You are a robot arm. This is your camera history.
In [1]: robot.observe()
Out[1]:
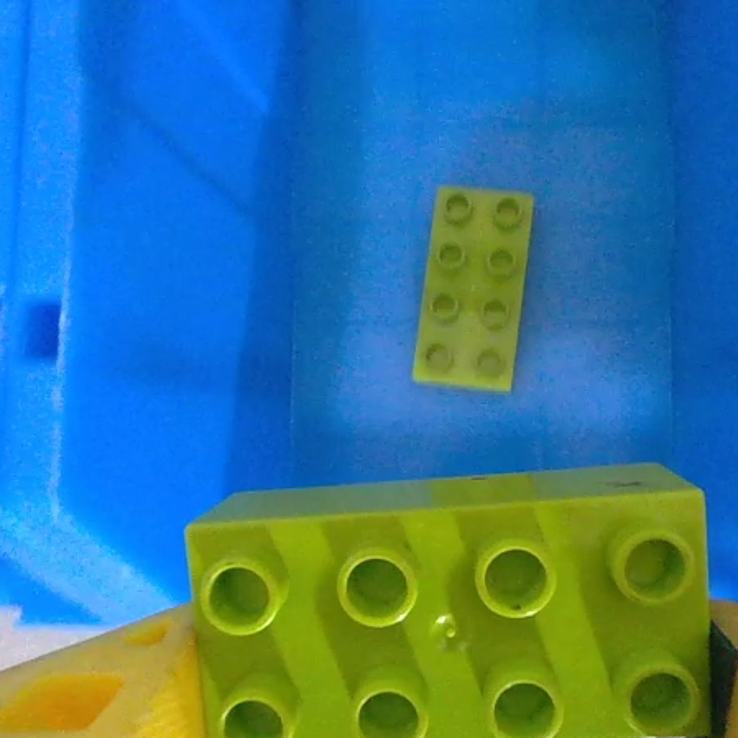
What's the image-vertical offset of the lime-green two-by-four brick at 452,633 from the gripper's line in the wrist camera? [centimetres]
The lime-green two-by-four brick at 452,633 is 1.3 centimeters up.
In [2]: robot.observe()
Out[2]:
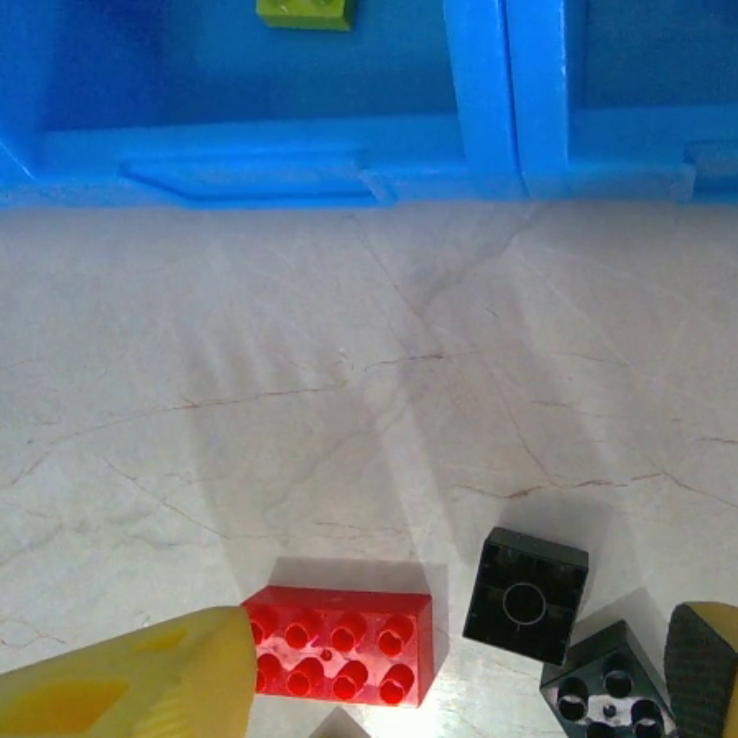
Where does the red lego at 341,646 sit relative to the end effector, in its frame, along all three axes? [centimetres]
To get to the red lego at 341,646: 3.7 centimeters left, 9.2 centimeters down and 8.3 centimeters forward.
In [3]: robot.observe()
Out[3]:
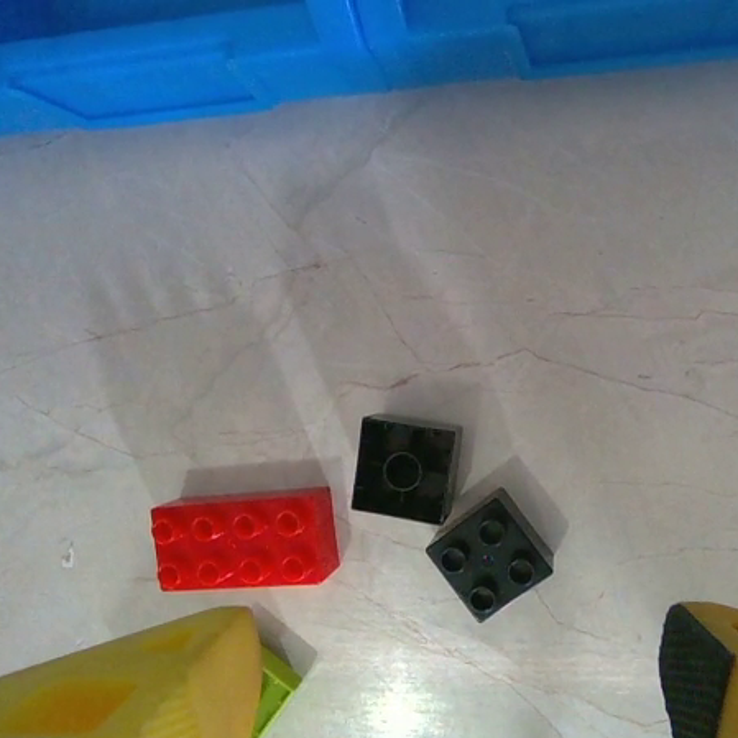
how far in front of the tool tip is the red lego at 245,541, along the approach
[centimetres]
Approx. 11.5 centimeters.
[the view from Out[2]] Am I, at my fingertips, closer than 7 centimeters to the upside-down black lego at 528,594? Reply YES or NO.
NO
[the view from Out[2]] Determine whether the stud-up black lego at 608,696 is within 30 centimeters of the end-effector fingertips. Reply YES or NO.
YES
